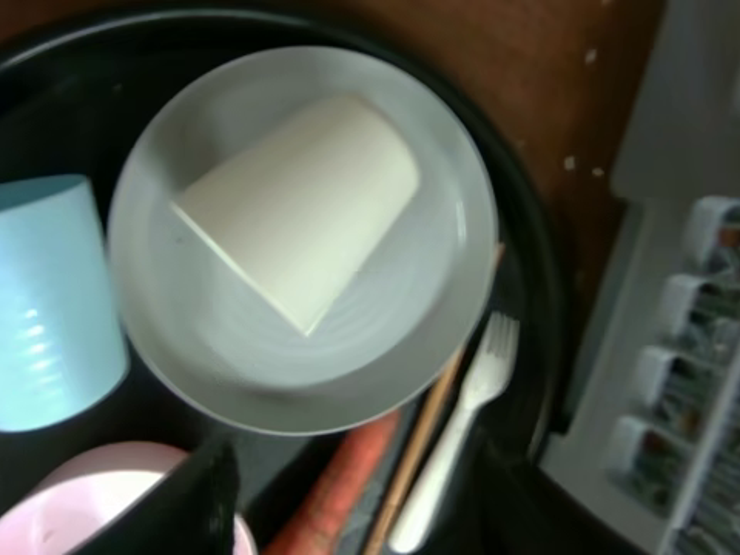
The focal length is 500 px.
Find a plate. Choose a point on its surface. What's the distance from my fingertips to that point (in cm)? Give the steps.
Where the fingertips would meet: pixel (353, 456), depth ≈ 9.5 cm
Plate: pixel (281, 383), depth ≈ 26.6 cm
Forward = object depth − fingertip depth = 26.6 − 9.5 = 17.1 cm
Right of the fingertips ≈ -4.0 cm
Down from the fingertips ≈ 2.1 cm
Distance = √(forward² + right² + down²) = √(17.1² + (-4.0)² + 2.1²) = 17.7 cm
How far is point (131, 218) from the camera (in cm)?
21.8
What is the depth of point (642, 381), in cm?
26.4
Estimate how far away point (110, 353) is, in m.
0.201
